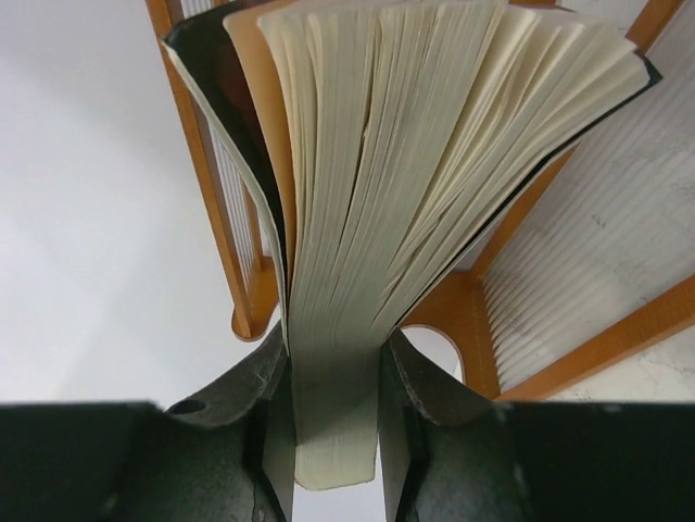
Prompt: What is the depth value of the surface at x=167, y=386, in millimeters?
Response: 656 mm

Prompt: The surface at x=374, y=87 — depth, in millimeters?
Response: 72 mm

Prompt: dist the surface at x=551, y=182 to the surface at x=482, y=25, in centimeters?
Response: 36.6 cm

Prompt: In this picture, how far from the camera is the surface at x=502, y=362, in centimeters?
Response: 46.8 cm

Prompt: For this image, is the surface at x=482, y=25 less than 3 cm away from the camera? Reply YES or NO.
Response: NO

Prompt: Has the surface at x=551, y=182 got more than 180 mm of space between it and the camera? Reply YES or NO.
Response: YES

